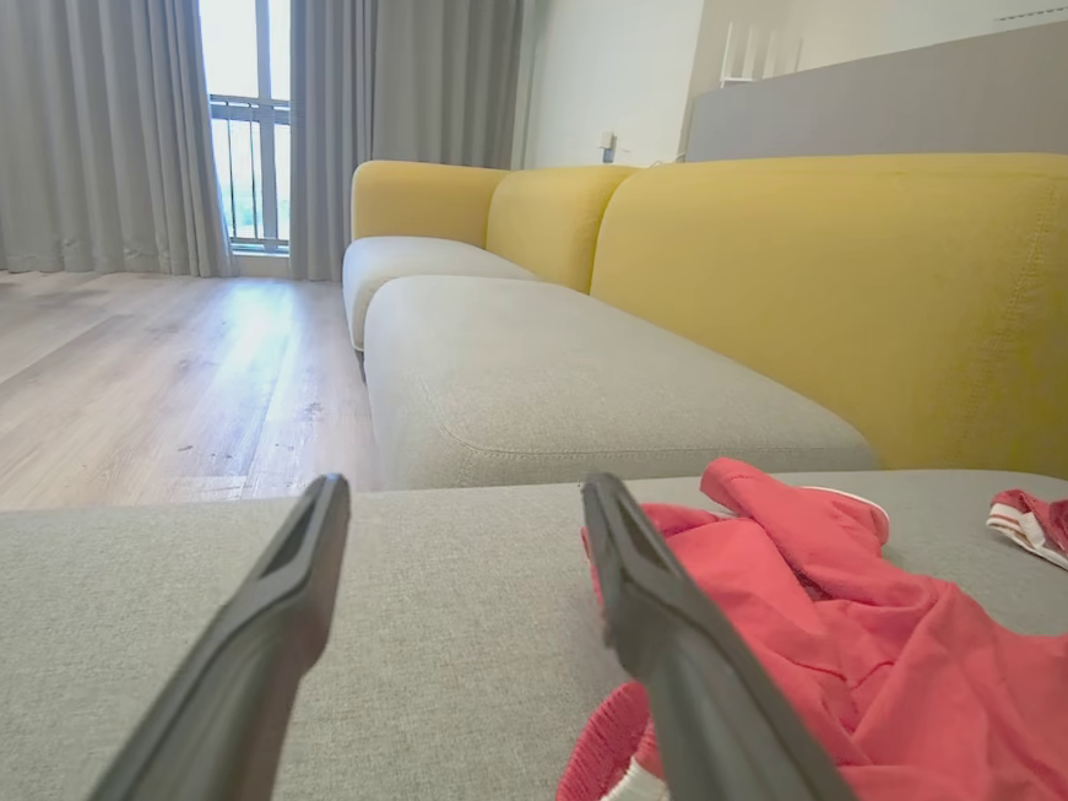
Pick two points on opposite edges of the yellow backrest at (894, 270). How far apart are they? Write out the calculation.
True size ≈ 40.8 cm
Edge pixels: (880, 456), (904, 156)
Size in the image = √((904 − 880)² + (456 − 156)²) = 301 px
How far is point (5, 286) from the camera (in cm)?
279.5
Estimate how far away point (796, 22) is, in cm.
163.5
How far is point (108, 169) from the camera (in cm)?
313.5
